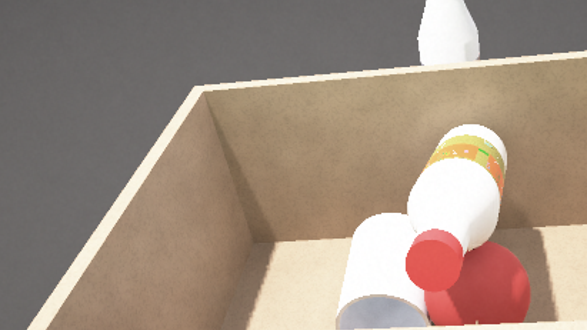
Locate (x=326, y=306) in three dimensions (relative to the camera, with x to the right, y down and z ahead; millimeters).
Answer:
(28, 121, 598)

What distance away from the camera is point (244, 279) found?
654 millimetres

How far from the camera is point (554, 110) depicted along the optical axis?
55.0cm

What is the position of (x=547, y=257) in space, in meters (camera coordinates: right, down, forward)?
(0.220, 0.081, 0.581)

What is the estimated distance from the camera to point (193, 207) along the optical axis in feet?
1.888

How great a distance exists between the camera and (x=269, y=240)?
69.1 centimetres

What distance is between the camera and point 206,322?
1.905 ft

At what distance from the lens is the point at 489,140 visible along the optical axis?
1.736 feet

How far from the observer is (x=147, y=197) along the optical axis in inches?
20.00

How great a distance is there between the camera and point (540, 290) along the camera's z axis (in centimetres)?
55.1

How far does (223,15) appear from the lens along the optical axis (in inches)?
50.86
